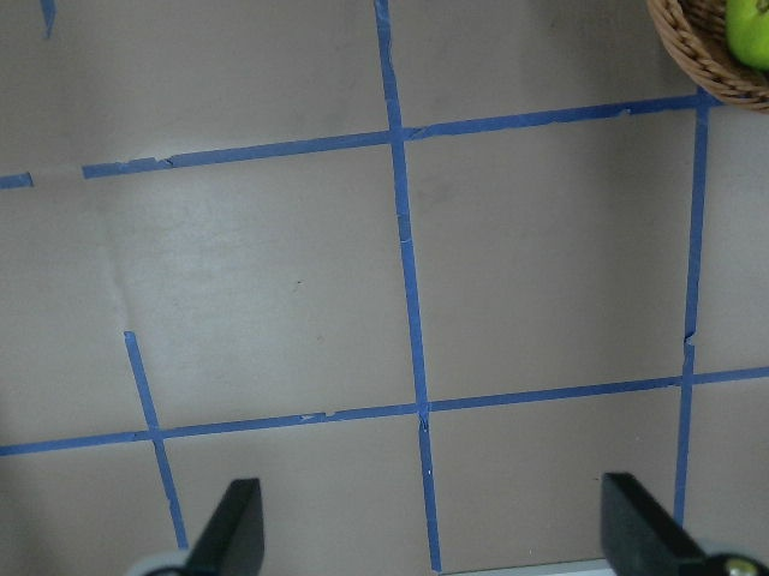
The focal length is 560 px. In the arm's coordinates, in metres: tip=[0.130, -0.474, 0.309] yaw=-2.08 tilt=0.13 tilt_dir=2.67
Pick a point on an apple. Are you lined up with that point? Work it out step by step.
Apple: pixel (749, 39)
Going straight down, the gripper lands at: (401, 274)
Offset right in the picture ≈ 0.228 m
Offset up in the picture ≈ 0.163 m
Picture right, in the arm's axes = (cos(yaw), sin(yaw)) = (cos(-2.08), sin(-2.08)) = (-0.487, -0.873)
Picture up, in the arm's axes = (-sin(yaw), cos(yaw)) = (0.873, -0.487)
Move = offset right · picture right + offset up · picture up = 0.228 · (-0.487, -0.873) + 0.163 · (0.873, -0.487) = (0.031, -0.278) m
New position = tip + move = (0.130, -0.474) + (0.031, -0.278) = (0.161, -0.752) m
Length of the move = √(0.031² + (-0.278)²) = 0.280 m
Lined up (within 0.02 m)? 0.280 ≥ 0.02, so no
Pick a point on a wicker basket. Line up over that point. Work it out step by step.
Wicker basket: pixel (716, 69)
Going straight down, the gripper lands at: (401, 274)
Offset right in the picture ≈ 0.202 m
Offset up in the picture ≈ 0.143 m
Picture right, in the arm's axes = (cos(yaw), sin(yaw)) = (cos(-2.08), sin(-2.08)) = (-0.487, -0.873)
Picture up, in the arm's axes = (-sin(yaw), cos(yaw)) = (0.873, -0.487)
Move = offset right · picture right + offset up · picture up = 0.202 · (-0.487, -0.873) + 0.143 · (0.873, -0.487) = (0.026, -0.246) m
New position = tip + move = (0.130, -0.474) + (0.026, -0.246) = (0.156, -0.720) m
Length of the move = √(0.026² + (-0.246)²) = 0.247 m
Lined up to begin with (within 0.02 m)? 0.247 ≥ 0.02, so no
